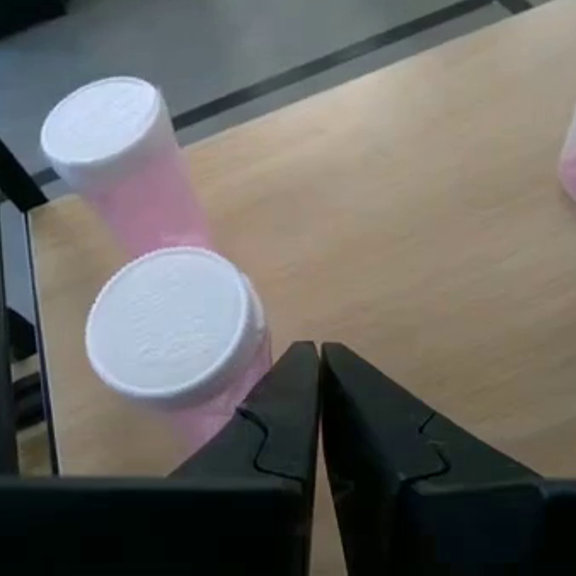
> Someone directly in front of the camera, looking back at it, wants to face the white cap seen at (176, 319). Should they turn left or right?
right
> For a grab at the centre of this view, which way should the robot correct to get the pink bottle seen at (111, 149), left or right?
left
